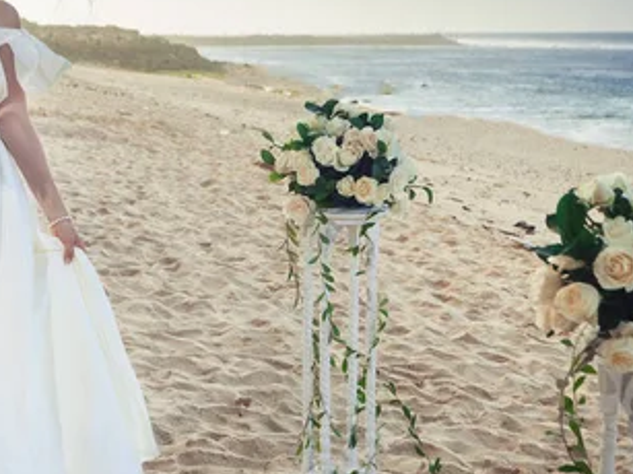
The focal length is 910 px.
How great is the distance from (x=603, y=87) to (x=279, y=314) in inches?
1593

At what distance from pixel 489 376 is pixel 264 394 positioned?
4.50ft

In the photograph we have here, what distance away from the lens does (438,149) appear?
18517 mm

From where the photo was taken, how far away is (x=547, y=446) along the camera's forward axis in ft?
14.9

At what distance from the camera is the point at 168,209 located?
30.3 feet

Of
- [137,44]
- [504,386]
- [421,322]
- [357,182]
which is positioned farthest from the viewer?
[137,44]

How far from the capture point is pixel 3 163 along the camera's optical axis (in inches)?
121

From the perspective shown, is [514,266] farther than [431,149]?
No

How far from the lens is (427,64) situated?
76.4m

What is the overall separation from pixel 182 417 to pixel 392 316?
2253 millimetres

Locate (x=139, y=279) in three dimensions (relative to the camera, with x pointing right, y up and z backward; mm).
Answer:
(-1340, -319, -6822)

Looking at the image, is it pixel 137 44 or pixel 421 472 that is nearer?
pixel 421 472

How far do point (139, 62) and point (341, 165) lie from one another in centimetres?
4930

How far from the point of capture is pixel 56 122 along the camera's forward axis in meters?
14.8

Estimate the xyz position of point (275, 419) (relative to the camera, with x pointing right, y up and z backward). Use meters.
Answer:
(-0.21, -0.92, -4.61)

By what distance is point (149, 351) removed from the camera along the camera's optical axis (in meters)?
5.44

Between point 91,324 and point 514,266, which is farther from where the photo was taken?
point 514,266

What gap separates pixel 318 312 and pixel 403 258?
6.48 ft

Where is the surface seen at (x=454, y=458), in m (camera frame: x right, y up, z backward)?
(0.63, -1.02, -4.29)

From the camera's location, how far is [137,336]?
5.66 meters

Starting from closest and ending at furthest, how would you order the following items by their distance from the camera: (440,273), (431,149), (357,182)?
(357,182), (440,273), (431,149)

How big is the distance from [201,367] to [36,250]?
224 cm

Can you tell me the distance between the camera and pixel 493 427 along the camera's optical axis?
4.68 metres
